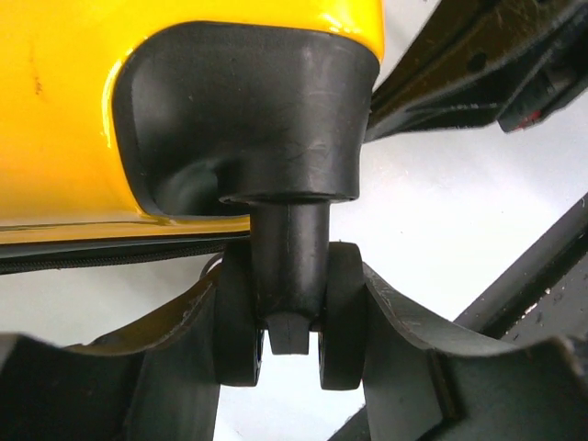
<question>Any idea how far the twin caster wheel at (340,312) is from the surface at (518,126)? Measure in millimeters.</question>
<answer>150 millimeters</answer>
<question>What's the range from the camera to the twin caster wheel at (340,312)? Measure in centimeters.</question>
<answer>11.3 centimeters</answer>
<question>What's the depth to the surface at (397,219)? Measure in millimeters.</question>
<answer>319 millimeters</answer>
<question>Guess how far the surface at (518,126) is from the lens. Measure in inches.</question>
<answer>7.4 inches</answer>
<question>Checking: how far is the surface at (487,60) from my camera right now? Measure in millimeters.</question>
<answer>141 millimeters</answer>
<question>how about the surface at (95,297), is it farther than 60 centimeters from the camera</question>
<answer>No</answer>
